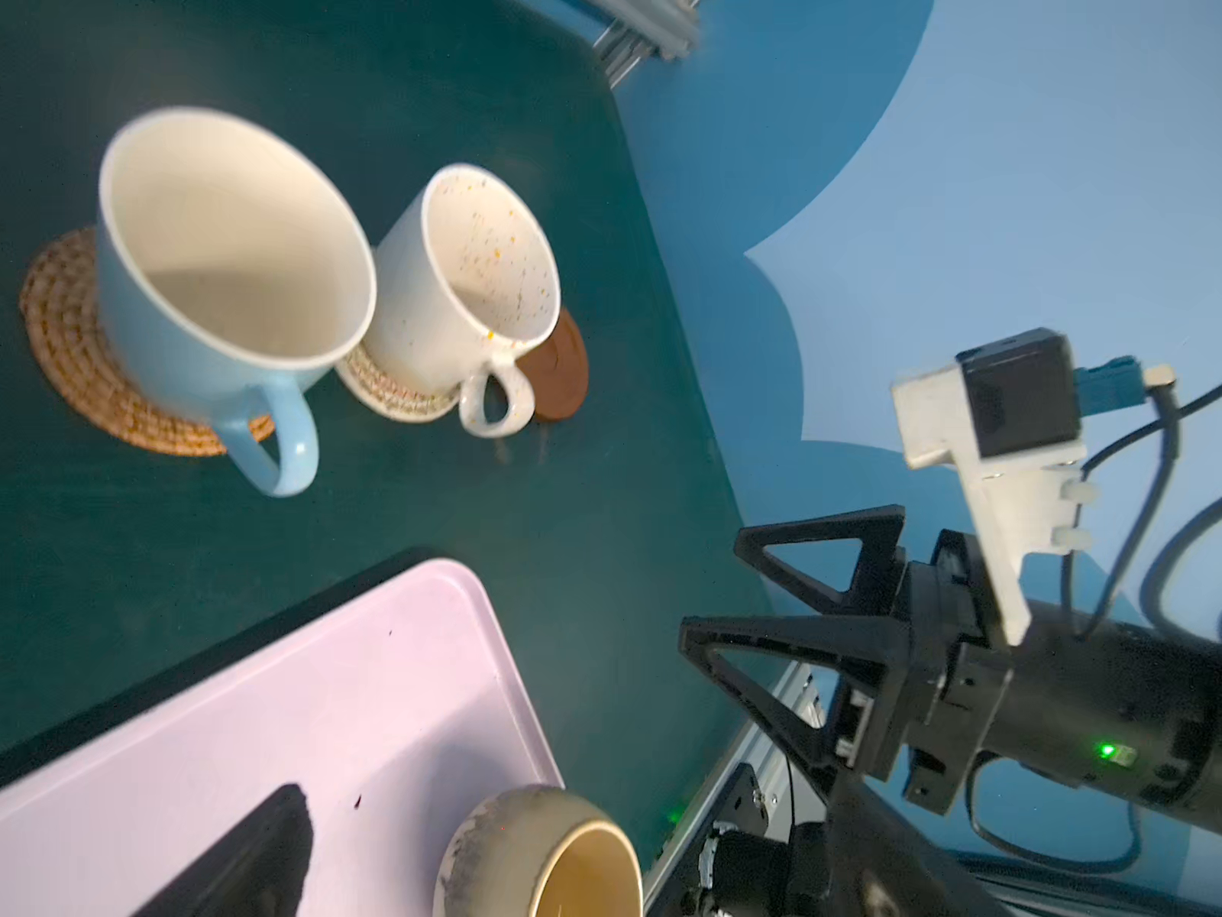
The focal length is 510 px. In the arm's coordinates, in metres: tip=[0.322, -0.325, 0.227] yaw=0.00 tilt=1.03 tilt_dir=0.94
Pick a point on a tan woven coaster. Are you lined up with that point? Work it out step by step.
Tan woven coaster: pixel (56, 300)
Spot straight below the gripper: (245, 730)
Error right in the picture ≈ -0.097 m
Error up in the picture ≈ 0.162 m
Picture right, in the arm's axes = (cos(yaw), sin(yaw)) = (cos(0.00), sin(0.00)) = (1.000, 0.000)
Picture up, in the arm's axes = (-sin(yaw), cos(yaw)) = (0.000, 1.000)
Move = error right × picture right + error up × picture up = -0.097 × (1.000, 0.000) + 0.162 × (0.000, 1.000) = (-0.097, 0.162) m
Goal = tip + move = (0.322, -0.325) + (-0.097, 0.162) = (0.225, -0.163) m
Distance to move = √((-0.097)² + 0.162²) = 0.189 m
Lined up (within 0.02 m)? 0.189 ≥ 0.02, so no
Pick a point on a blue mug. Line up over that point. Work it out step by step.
Blue mug: pixel (234, 259)
Spot straight below the gripper: (245, 730)
Error right in the picture ≈ -0.045 m
Error up in the picture ≈ 0.189 m
Picture right, in the arm's axes = (cos(yaw), sin(yaw)) = (cos(0.00), sin(0.00)) = (1.000, 0.000)
Picture up, in the arm's axes = (-sin(yaw), cos(yaw)) = (0.000, 1.000)
Move = error right × picture right + error up × picture up = -0.045 × (1.000, 0.000) + 0.189 × (0.000, 1.000) = (-0.045, 0.189) m
Goal = tip + move = (0.322, -0.325) + (-0.045, 0.189) = (0.277, -0.136) m
Distance to move = √((-0.045)² + 0.189²) = 0.194 m
Already lined up (within 0.02 m)? 0.194 ≥ 0.02, so no
